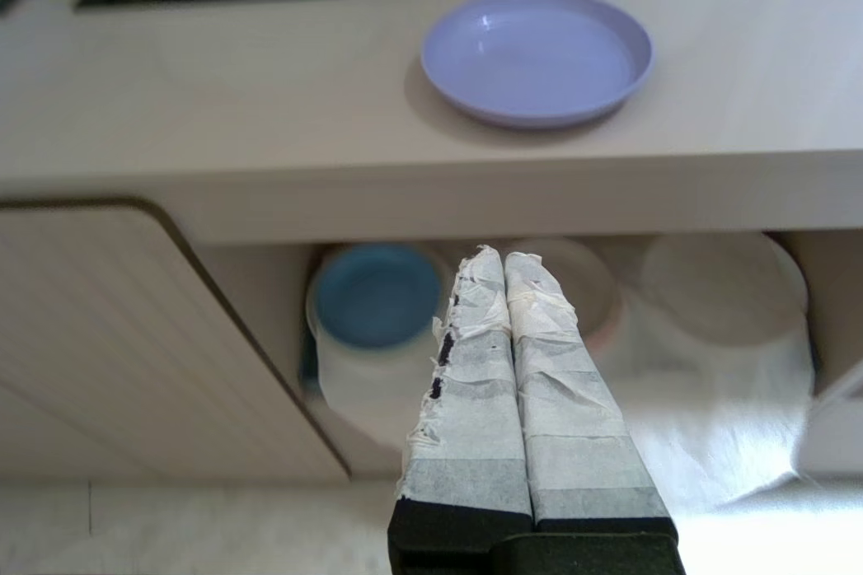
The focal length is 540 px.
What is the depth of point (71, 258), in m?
0.52
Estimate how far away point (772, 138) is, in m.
0.42
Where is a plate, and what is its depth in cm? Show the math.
Location: (537, 59)
Edges: (421, 65), (651, 65)
Apparent size = 651 - 421 = 230 px
Physical size ≈ 19.6 cm
Depth = focal length × physical size / apparent size = 540 × 19.6 / 230 = 46.0 cm
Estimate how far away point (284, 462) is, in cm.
101.7
